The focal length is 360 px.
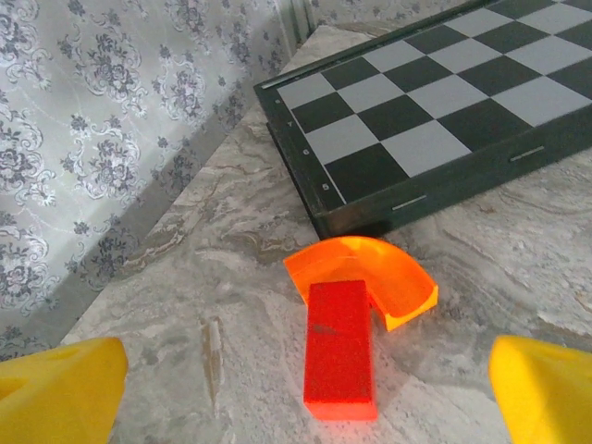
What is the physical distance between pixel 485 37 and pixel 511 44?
0.081 ft

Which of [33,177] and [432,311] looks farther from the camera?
[33,177]

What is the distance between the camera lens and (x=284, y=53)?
1.775 ft

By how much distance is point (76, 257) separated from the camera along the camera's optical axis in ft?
1.014

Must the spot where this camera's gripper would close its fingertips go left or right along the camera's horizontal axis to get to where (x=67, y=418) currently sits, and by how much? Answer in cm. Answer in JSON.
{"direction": "left", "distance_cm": 4.9}

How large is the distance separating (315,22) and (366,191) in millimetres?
421

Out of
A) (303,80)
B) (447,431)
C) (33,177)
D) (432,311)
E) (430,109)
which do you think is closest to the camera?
(447,431)

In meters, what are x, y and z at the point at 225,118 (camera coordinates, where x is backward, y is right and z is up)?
(-0.450, -0.093, 0.129)

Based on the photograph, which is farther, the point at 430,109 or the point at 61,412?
the point at 430,109

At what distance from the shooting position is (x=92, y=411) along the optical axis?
0.266 ft

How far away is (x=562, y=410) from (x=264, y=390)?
150mm

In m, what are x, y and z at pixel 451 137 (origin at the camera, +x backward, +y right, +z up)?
(-0.223, 0.093, 0.053)

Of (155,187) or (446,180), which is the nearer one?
(446,180)

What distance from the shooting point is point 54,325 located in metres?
0.299

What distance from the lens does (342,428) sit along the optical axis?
170 mm

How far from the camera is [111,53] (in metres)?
0.307

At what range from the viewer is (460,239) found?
220 millimetres

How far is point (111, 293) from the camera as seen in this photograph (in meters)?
0.264

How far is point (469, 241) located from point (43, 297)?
321 millimetres

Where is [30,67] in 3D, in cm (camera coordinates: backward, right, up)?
(-25.7, -19.3, 11.1)

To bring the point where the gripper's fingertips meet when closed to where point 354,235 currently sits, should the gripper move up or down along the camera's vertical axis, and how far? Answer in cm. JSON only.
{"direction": "up", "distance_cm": 2.7}

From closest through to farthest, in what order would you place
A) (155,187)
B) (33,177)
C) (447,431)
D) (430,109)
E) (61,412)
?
(61,412) → (447,431) → (430,109) → (33,177) → (155,187)

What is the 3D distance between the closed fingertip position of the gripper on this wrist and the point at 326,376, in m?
0.074

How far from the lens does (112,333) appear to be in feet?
0.789

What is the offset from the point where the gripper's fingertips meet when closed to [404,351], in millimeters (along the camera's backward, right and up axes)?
(-93, 52, -31)

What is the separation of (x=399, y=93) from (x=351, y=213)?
11.4 cm

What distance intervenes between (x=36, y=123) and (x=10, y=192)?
0.054 m
